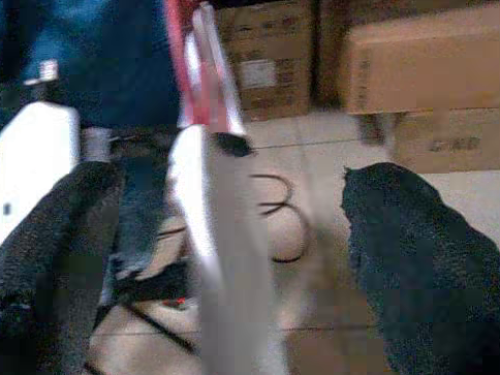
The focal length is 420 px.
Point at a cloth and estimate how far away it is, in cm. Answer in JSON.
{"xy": [450, 303], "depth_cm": 6.3}
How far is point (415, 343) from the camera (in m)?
0.068
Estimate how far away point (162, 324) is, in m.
0.908
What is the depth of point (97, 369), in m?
0.868
